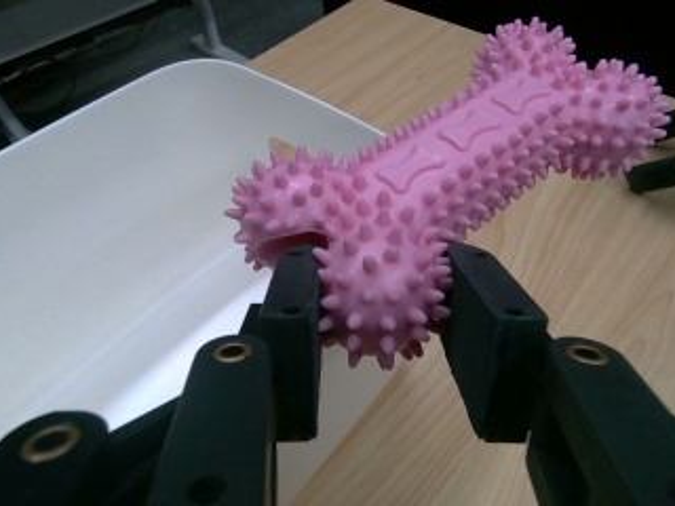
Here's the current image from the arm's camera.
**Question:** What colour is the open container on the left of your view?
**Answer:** The open container is white.

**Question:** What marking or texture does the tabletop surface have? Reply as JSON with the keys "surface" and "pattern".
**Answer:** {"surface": "tabletop", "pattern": "wood grain"}

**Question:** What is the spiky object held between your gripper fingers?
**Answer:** It is a bone-shaped toy, like a dog's chew toy.

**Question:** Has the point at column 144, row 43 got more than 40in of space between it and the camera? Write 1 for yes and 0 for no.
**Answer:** 1

